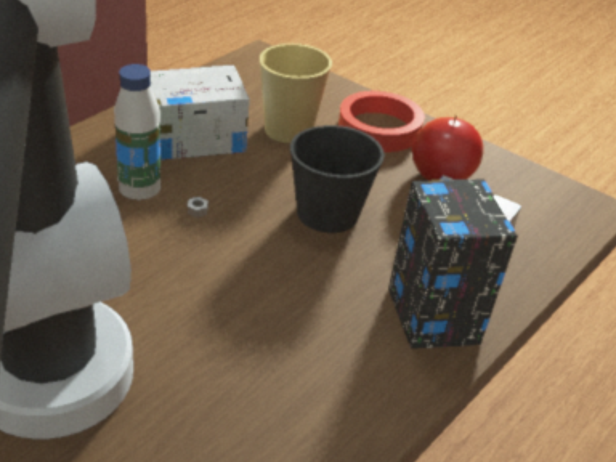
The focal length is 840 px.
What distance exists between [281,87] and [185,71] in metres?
0.114

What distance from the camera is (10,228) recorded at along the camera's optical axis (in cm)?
42.3

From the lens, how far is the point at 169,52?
8.062 ft

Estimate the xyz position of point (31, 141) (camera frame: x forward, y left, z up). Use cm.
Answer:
(50.7, 17.2, 5.6)

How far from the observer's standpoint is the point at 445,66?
2.527 meters

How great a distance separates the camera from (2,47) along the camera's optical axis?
438 mm

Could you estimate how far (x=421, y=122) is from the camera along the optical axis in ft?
3.226

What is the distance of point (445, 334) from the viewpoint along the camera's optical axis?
0.726 meters

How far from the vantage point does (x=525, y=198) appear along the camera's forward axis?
0.926 metres

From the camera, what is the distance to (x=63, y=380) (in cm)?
61.7

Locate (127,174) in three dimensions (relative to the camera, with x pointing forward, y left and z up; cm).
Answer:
(84.1, 18.4, 5.8)

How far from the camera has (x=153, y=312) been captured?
2.407 ft

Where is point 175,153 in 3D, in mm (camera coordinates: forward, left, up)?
(919, 147, 86)
